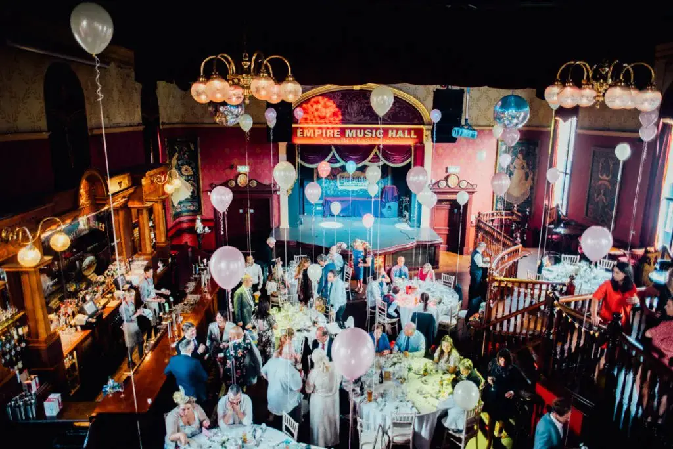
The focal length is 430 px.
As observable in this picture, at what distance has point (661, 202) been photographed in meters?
8.47

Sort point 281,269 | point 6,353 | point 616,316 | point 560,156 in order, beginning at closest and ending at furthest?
point 616,316 → point 6,353 → point 281,269 → point 560,156

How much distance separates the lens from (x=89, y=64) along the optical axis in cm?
723

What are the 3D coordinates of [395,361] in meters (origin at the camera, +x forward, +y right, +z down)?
(6.06, 0.82, 1.92)

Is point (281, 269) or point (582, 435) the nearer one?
point (582, 435)

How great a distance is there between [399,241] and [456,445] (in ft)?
23.5

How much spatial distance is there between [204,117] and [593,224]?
11136mm

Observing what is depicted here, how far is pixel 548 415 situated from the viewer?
466 centimetres

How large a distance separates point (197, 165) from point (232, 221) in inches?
79.6

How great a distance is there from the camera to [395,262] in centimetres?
1224

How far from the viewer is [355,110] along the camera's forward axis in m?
13.3

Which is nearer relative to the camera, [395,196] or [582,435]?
[582,435]

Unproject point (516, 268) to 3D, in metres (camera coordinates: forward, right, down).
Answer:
(9.66, 4.02, 0.99)

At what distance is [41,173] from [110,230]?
2.68m

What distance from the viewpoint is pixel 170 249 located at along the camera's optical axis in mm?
11047

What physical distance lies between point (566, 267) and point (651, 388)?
214 inches

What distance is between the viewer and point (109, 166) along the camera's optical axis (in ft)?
26.3

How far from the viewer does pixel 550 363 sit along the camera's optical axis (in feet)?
18.1

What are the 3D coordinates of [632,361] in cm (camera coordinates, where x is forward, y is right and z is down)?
(436, 299, 138)

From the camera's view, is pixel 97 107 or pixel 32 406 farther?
pixel 97 107

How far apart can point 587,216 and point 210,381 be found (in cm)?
960

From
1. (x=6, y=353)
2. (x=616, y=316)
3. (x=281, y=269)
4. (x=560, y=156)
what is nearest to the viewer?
(x=616, y=316)

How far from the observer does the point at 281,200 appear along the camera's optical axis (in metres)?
13.7
